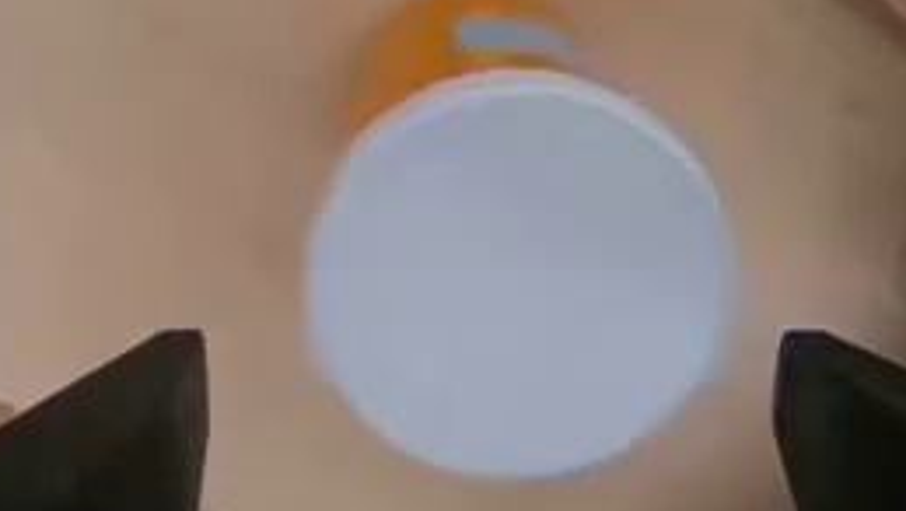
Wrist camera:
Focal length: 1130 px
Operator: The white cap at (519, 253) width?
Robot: 43 mm or so.
